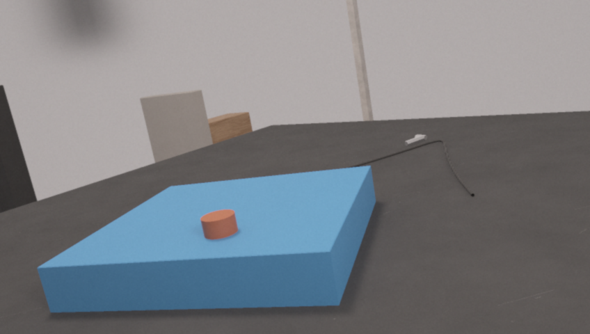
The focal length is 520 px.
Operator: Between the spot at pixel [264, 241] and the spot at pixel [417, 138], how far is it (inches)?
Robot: 16.9
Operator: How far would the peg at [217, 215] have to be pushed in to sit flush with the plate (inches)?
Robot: 0.5
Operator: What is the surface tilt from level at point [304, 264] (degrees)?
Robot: 90
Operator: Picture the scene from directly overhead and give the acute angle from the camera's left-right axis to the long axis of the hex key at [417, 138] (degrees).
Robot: 37
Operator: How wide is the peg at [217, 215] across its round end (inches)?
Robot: 1.0
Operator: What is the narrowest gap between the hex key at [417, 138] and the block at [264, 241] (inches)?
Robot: 9.0
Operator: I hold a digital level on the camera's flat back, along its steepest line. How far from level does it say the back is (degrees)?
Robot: 77
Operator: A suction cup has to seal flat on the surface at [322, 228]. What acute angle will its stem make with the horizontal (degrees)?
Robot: 90
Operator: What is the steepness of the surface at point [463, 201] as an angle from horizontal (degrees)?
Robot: 0
